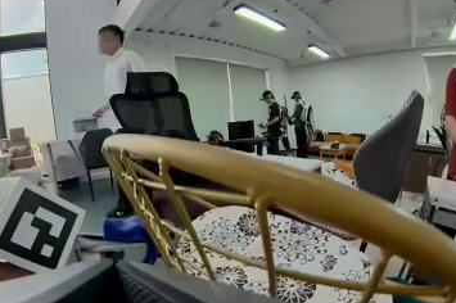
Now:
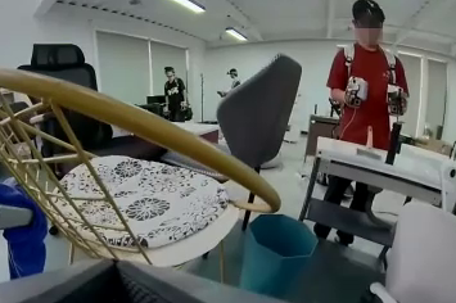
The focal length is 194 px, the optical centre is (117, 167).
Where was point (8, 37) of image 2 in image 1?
[90, 65]
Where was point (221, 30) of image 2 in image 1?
[303, 47]
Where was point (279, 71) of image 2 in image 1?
[412, 113]
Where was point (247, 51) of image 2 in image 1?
[329, 69]
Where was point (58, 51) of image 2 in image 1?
[151, 80]
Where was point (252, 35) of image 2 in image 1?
[334, 51]
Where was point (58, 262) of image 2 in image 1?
out of view
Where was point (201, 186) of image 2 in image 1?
[341, 255]
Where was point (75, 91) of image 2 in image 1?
moved
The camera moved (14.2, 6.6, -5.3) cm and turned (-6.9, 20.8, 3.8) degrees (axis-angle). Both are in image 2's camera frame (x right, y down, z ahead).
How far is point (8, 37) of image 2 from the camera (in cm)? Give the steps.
Same point in image 1: (90, 65)
Lens distortion: too large to triangulate
Depth ≈ 252.6 cm
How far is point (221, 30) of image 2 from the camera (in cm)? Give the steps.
Same point in image 1: (303, 47)
Lens distortion: too large to triangulate
Depth ≈ 411.1 cm
